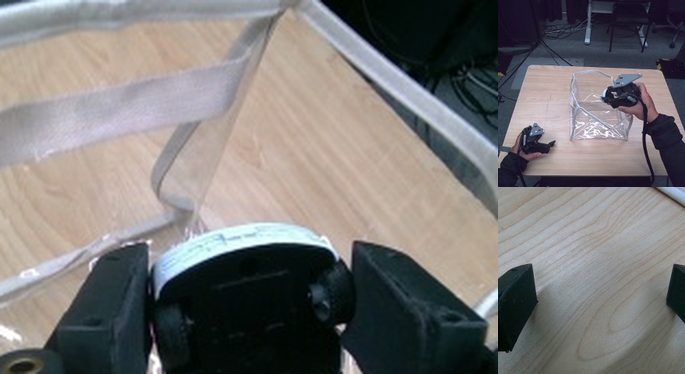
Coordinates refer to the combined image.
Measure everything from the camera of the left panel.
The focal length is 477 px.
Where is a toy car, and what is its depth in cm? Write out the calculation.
Location: (252, 348)
Edge pixels: (161, 359), (340, 350)
Size in the image = sqrt((340 - 161)^2 + (359 - 350)^2) = 179 px
Physical size: about 3.7 cm
Distance = focal length * physical size / size in the image = 477 * 3.7 / 179 = 9.9 cm
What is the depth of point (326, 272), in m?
0.096
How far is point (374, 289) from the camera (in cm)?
8.9
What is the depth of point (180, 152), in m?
0.278
